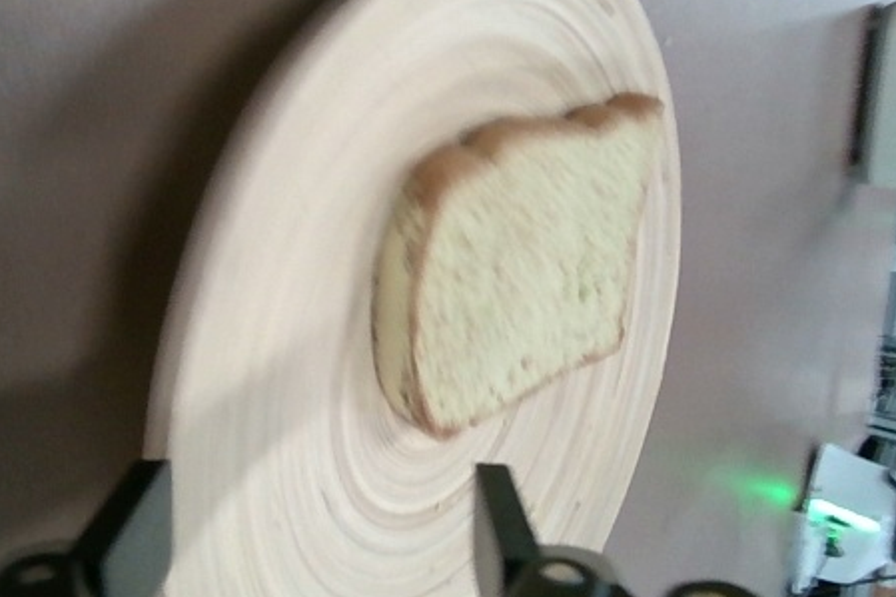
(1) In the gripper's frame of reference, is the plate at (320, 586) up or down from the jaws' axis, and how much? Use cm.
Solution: down: 5.8 centimetres
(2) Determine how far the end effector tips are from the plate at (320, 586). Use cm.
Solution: roughly 9.9 centimetres
